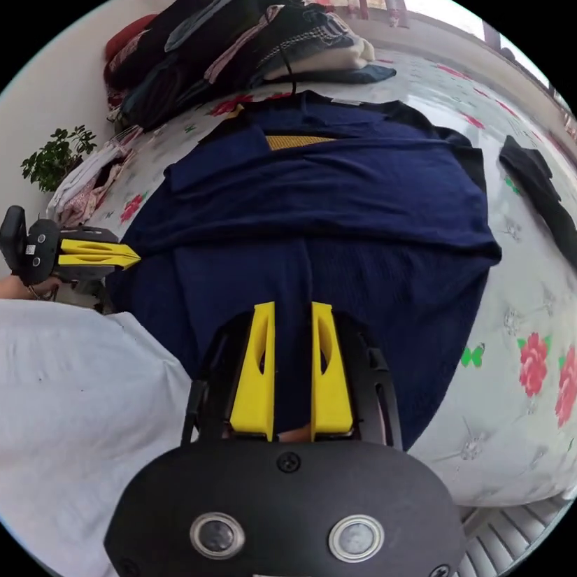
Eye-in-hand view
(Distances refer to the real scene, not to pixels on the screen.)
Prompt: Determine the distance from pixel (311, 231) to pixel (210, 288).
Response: 15.0 centimetres

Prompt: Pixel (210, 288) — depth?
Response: 24.9 centimetres

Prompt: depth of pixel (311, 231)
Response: 24.2 centimetres

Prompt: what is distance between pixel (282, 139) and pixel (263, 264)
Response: 27.9 centimetres

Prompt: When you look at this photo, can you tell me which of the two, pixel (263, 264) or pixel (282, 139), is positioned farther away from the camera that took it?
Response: pixel (282, 139)

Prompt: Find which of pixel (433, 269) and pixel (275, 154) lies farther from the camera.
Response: pixel (275, 154)

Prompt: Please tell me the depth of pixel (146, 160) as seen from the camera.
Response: 50.8 centimetres

